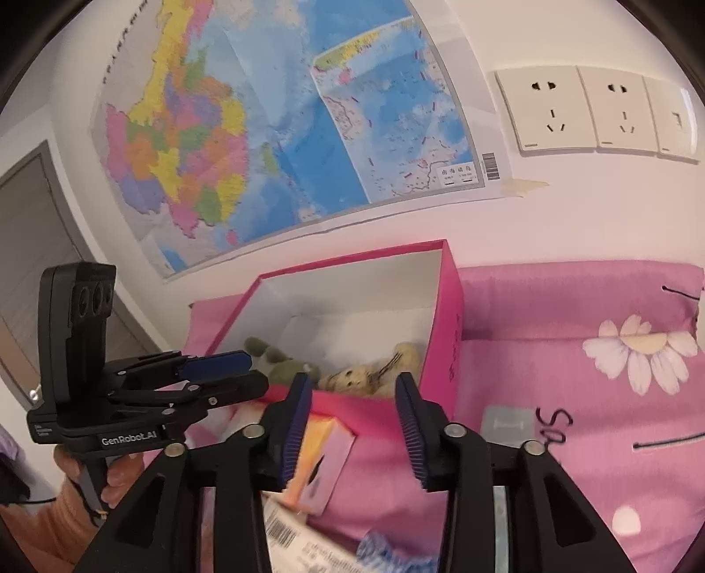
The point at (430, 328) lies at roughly 12.0 inches from the camera.
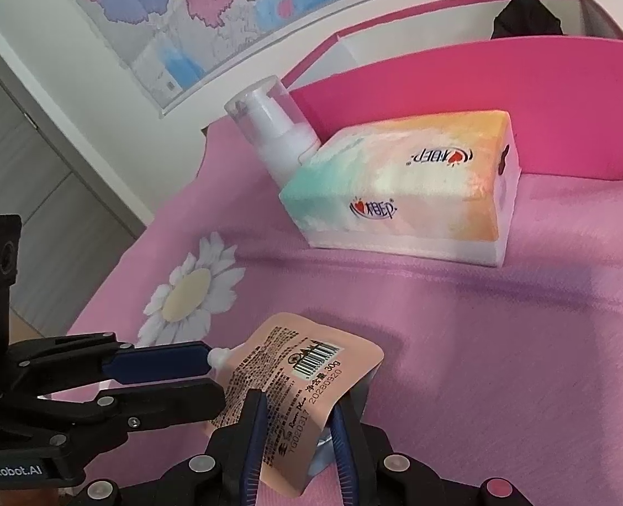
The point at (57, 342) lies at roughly 5.9 inches from the camera.
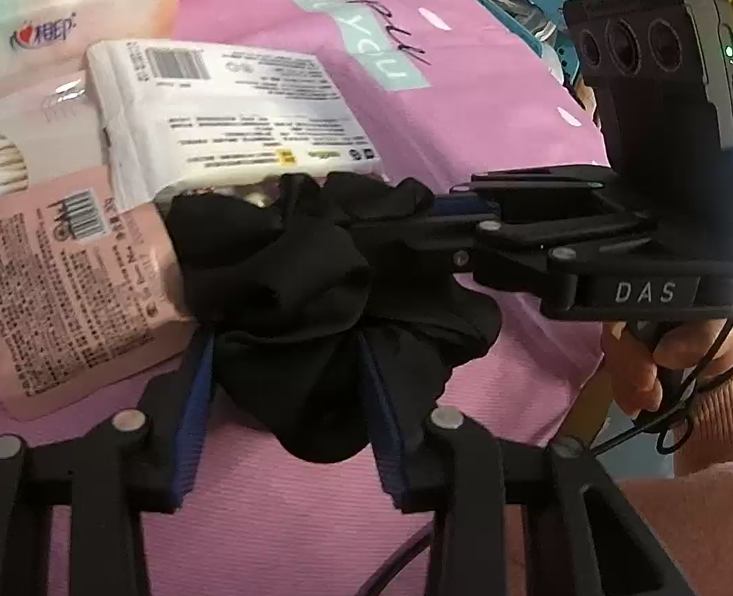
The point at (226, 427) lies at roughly 4.7 inches from the camera.
